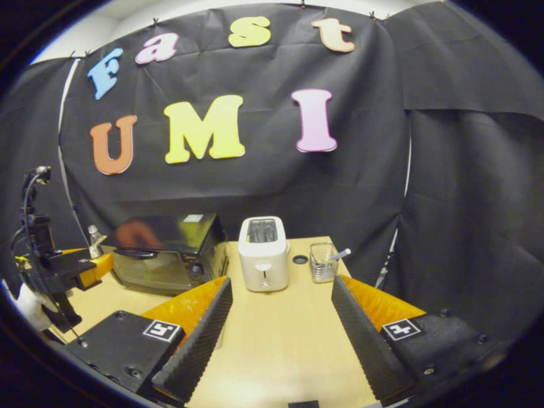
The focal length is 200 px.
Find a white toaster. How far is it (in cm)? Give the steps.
Pixel: (262, 237)
Endpoints: (239, 253), (287, 253)
Size in the image = 287 - 239 = 48 px
Physical size: about 12.0 cm
Distance = focal length * physical size / size in the image = 200 * 12.0 / 48 = 50.0 cm
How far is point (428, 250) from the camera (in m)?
0.683
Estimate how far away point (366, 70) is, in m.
0.669
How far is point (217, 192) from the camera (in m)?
0.844
